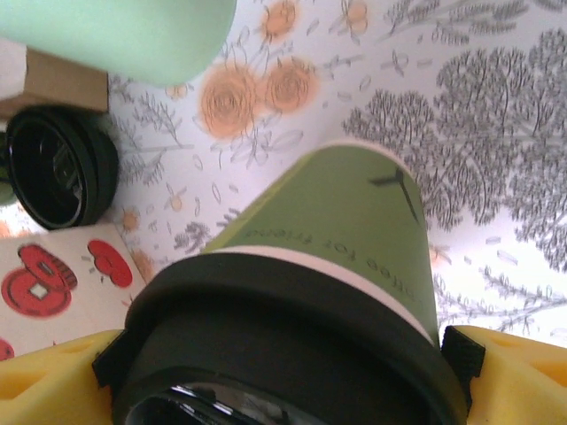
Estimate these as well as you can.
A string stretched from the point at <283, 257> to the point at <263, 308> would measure 1.2 cm.
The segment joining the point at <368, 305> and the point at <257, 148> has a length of 15.8 cm.
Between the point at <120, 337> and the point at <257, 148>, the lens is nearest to the point at <120, 337>.
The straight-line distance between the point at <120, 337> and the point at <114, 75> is 23.6 cm.
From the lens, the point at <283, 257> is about 7.2 cm away.
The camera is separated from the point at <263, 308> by 6.5 cm.
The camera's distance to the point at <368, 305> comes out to 6.6 cm.
